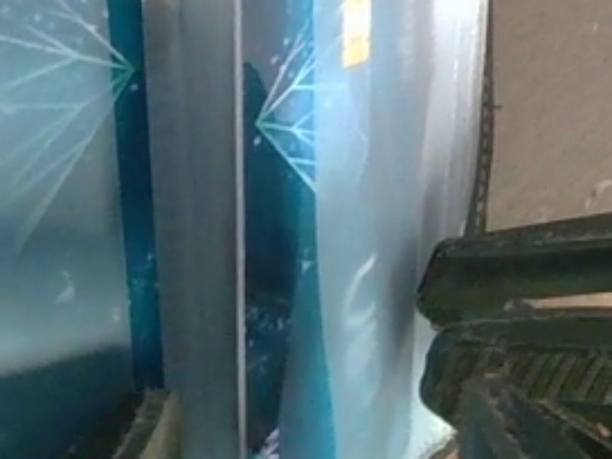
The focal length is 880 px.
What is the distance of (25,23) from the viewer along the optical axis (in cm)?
7.6

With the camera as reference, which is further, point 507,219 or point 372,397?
point 507,219

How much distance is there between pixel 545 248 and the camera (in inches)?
5.52

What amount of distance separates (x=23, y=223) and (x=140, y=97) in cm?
1.8

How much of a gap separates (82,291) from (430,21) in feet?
0.22

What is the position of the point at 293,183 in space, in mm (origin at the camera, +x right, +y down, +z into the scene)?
(-1, -5, 102)

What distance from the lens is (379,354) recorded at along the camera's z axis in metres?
0.13

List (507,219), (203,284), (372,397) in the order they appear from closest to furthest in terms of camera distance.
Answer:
(203,284) < (372,397) < (507,219)

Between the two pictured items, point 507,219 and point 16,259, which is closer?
point 16,259

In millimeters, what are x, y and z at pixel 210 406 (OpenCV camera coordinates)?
(-11, 20, 102)

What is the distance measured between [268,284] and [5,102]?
0.04m

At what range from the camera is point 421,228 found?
139mm

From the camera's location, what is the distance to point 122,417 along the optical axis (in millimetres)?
86

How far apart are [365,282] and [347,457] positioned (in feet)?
0.08

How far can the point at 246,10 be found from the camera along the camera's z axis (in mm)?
89

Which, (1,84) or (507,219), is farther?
(507,219)

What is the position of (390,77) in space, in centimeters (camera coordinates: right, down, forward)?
(1.2, -2.1, 12.0)

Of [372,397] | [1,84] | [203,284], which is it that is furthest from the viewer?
[372,397]

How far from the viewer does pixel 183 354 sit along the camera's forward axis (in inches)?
3.95

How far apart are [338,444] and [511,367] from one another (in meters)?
0.03

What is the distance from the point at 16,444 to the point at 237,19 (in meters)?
0.05

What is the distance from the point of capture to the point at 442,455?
0.573 ft

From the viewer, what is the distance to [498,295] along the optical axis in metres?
0.14
